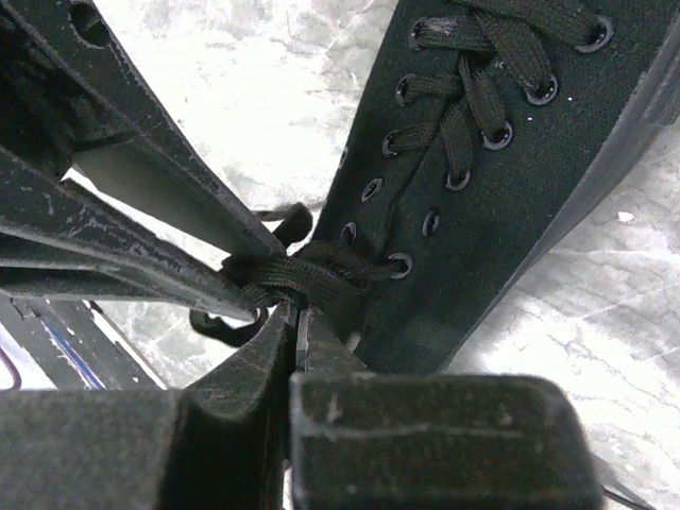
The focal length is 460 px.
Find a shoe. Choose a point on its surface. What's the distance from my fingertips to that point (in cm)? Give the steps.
Where the fingertips would meet: at (304, 310), depth ≈ 14.9 cm
Shoe: at (527, 90), depth ≈ 12.5 cm
Forward = object depth - fingertip depth = 12.5 - 14.9 = -2.4 cm
Right of the fingertips ≈ 6.2 cm
Down from the fingertips ≈ -6.3 cm
Straight-line distance = √(forward² + right² + down²) = √((-2.4)² + 6.2² + (-6.3)²) = 9.2 cm
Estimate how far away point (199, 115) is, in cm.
25.3
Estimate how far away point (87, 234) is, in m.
0.101
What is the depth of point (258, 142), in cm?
23.4
